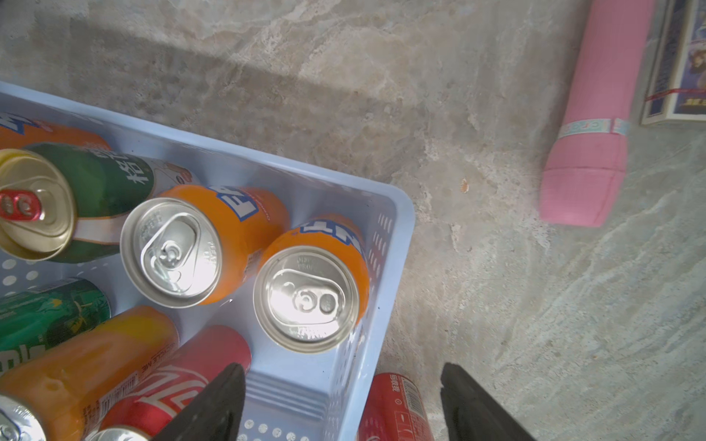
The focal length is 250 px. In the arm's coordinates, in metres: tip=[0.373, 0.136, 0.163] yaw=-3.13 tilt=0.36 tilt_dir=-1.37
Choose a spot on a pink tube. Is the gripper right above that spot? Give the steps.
Pink tube: at (584, 170)
Going straight down, the gripper lands at: (348, 331)
Gap right in the picture ≈ 0.162 m
Gap up in the picture ≈ 0.083 m
Picture right, in the arm's axes = (cos(yaw), sin(yaw)) = (cos(-3.13), sin(-3.13)) = (-1.000, -0.012)
Picture up, in the arm's axes = (-sin(yaw), cos(yaw)) = (0.012, -1.000)
Move = gap right * picture right + gap up * picture up = 0.162 * (-1.000, -0.012) + 0.083 * (0.012, -1.000) = (-0.161, -0.085) m
New position = tip + move = (0.373, 0.136) + (-0.161, -0.085) = (0.212, 0.051) m
Length of the move = sqrt((-0.161)^2 + (-0.085)^2) = 0.182 m
Lined up (within 0.02 m)? 0.182 >= 0.02, so no
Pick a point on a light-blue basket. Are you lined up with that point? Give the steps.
Light-blue basket: at (307, 392)
Going straight down, the gripper lands at: (348, 331)
Gap right in the picture ≈ -0.049 m
Gap up in the picture ≈ -0.125 m
Picture right, in the arm's axes = (cos(yaw), sin(yaw)) = (cos(-3.13), sin(-3.13)) = (-1.000, -0.012)
Picture up, in the arm's axes = (-sin(yaw), cos(yaw)) = (0.012, -1.000)
Move = gap right * picture right + gap up * picture up = -0.049 * (-1.000, -0.012) + (-0.125) * (0.012, -1.000) = (0.048, 0.126) m
New position = tip + move = (0.373, 0.136) + (0.048, 0.126) = (0.421, 0.262) m
Length of the move = sqrt(0.048^2 + 0.126^2) = 0.135 m
Lined up (within 0.02 m)? 0.135 >= 0.02, so no
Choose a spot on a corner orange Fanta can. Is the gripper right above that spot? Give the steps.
Corner orange Fanta can: at (312, 282)
Going straight down, the gripper lands at: (348, 331)
Gap right in the picture ≈ -0.019 m
Gap up in the picture ≈ 0.024 m
Picture right, in the arm's axes = (cos(yaw), sin(yaw)) = (cos(-3.13), sin(-3.13)) = (-1.000, -0.012)
Picture up, in the arm's axes = (-sin(yaw), cos(yaw)) = (0.012, -1.000)
Move = gap right * picture right + gap up * picture up = -0.019 * (-1.000, -0.012) + 0.024 * (0.012, -1.000) = (0.019, -0.024) m
New position = tip + move = (0.373, 0.136) + (0.019, -0.024) = (0.392, 0.112) m
Length of the move = sqrt(0.019^2 + (-0.024)^2) = 0.031 m
Lined up (within 0.02 m)? 0.031 >= 0.02, so no
